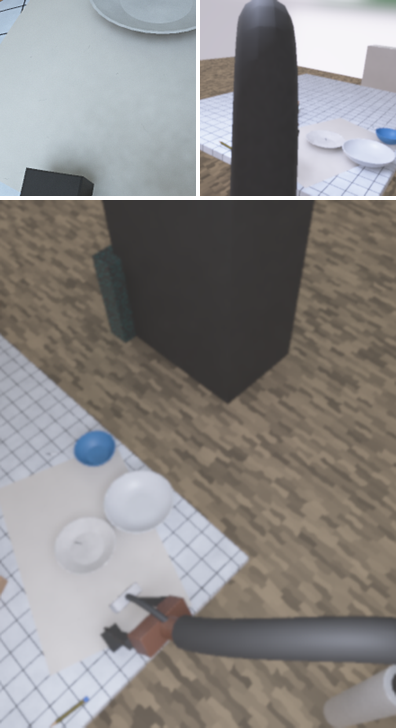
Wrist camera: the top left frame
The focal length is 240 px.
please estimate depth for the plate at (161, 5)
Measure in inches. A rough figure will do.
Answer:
10 inches
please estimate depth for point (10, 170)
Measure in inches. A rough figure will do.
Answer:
8 inches
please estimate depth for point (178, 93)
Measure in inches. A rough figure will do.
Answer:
8 inches
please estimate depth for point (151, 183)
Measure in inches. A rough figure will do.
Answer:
7 inches
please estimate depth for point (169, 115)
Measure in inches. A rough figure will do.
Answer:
8 inches
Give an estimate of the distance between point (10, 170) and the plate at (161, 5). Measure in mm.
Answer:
235 millimetres
